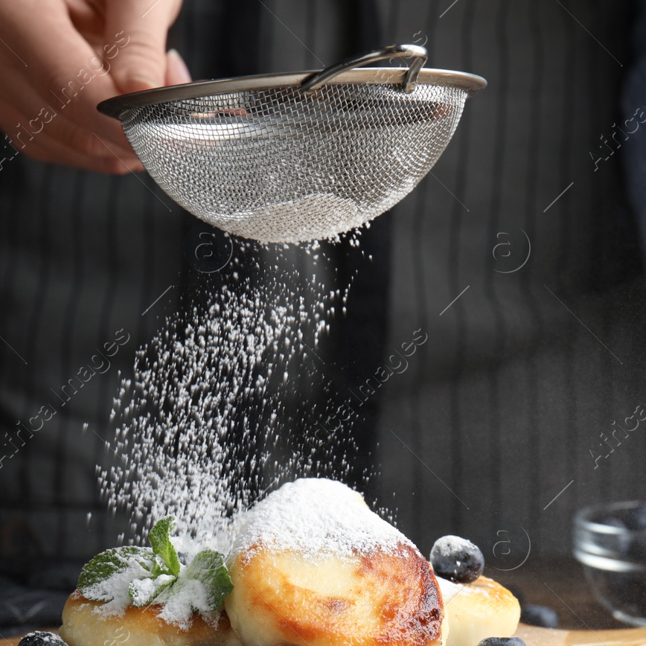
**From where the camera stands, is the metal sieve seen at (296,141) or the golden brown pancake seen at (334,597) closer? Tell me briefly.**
Looks like the golden brown pancake.

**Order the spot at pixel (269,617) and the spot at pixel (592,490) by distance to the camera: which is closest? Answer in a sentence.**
Pretty sure it's the spot at pixel (269,617).

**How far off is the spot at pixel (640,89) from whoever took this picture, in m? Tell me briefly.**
0.751 m.

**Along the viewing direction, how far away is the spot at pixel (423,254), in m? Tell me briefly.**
Somewhere near 0.757 m.

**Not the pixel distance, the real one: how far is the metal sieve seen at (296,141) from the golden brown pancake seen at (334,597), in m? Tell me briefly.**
0.163 m or so.

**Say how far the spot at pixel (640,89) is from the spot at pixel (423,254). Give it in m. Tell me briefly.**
About 0.132 m, straight-line.

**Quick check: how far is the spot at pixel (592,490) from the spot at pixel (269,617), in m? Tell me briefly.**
About 0.286 m.

